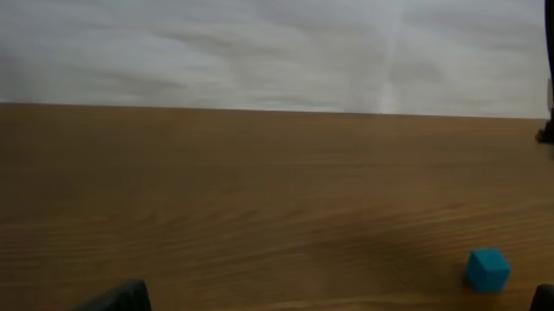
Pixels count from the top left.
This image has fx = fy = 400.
Is the blue cube more than 6 centimeters wide, edge to edge? (yes/no) No
